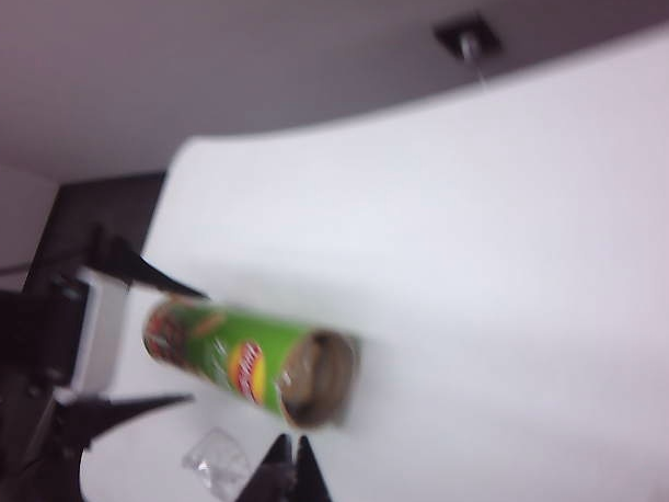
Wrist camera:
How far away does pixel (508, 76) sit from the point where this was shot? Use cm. 89
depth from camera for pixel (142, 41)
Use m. 1.03
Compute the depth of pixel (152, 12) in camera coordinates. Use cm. 93
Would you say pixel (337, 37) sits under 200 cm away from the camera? yes
